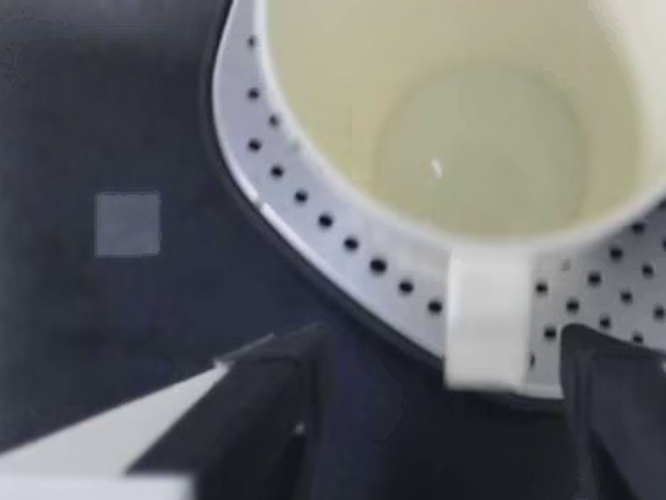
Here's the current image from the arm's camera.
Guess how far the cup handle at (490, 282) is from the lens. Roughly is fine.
It's about 15cm away.
